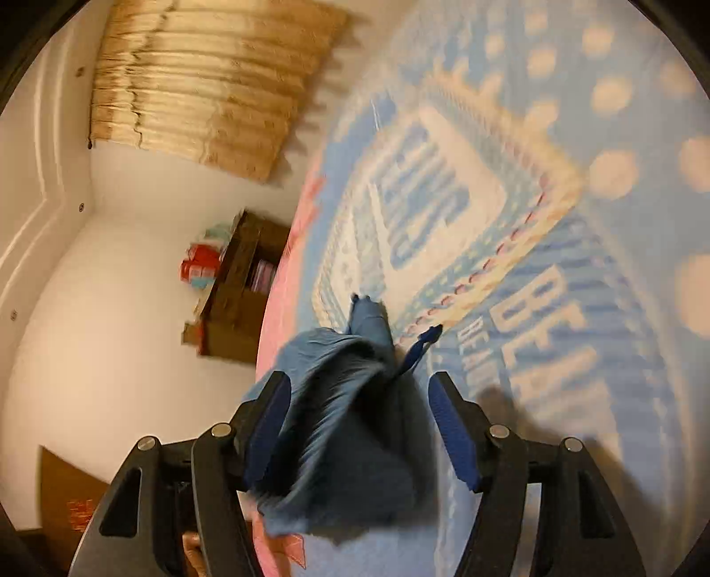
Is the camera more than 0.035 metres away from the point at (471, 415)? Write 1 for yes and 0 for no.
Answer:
1
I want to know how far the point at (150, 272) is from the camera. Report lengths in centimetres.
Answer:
197.4 centimetres from the camera.
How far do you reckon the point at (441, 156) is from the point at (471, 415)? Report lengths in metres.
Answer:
0.173 metres or so.
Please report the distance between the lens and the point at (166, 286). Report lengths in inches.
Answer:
Roughly 79.3 inches.
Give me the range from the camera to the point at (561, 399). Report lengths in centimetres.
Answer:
Roughly 6.8 centimetres.
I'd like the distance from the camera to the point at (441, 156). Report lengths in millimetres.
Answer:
Depth: 171 millimetres.
